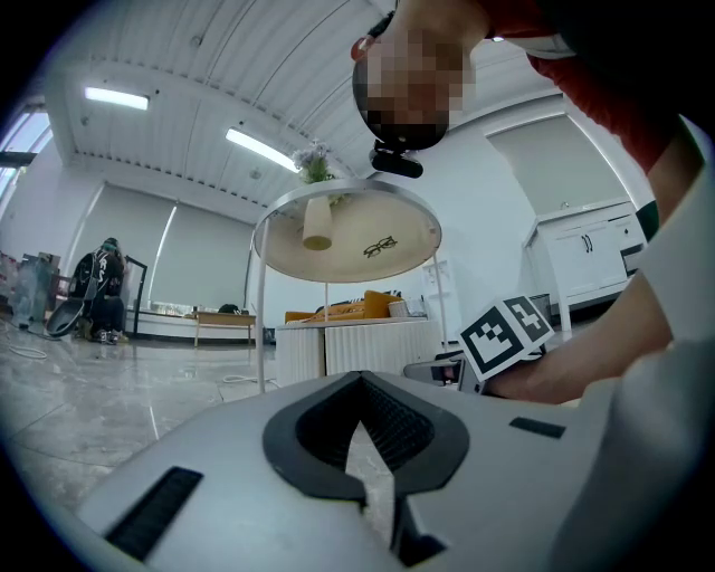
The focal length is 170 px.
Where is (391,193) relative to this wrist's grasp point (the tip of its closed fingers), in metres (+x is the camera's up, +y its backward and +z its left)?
(0.231, -0.184, -0.058)

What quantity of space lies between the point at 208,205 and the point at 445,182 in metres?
4.240

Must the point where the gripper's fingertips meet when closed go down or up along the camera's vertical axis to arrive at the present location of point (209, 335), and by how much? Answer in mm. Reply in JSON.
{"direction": "down", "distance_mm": 789}

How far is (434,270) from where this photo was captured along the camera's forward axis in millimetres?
1519

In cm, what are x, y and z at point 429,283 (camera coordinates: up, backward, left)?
(3.4, -153.9, -69.3)

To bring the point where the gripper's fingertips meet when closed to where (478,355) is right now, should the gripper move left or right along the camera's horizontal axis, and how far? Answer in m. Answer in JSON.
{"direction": "right", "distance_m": 0.117}

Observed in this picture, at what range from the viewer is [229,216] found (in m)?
2.922

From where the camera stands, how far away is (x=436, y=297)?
57.99 inches

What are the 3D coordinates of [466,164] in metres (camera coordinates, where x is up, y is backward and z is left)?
(1.578, -1.666, -1.408)

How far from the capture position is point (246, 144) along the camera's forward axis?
1.626 meters

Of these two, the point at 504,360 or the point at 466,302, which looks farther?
the point at 466,302

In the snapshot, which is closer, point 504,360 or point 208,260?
point 504,360

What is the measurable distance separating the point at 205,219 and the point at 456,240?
14.435 feet

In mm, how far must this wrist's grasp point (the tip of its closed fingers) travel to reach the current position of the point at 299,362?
263

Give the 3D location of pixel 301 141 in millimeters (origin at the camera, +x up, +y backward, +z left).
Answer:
(2160, -1968, 831)

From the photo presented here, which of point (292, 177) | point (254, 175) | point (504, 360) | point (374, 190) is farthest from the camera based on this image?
point (292, 177)

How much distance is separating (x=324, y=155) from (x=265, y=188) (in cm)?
337.3

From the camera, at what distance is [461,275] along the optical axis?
1.629m

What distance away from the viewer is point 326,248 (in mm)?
545

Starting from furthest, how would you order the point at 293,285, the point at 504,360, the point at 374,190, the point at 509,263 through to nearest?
the point at 293,285, the point at 509,263, the point at 374,190, the point at 504,360

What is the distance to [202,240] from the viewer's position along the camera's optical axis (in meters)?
2.563

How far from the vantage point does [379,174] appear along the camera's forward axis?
264.7 centimetres

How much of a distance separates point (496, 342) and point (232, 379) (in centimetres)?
80.7

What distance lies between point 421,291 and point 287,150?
115.60 inches

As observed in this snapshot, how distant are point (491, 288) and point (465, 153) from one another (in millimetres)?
1825

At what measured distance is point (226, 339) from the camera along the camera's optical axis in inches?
97.10
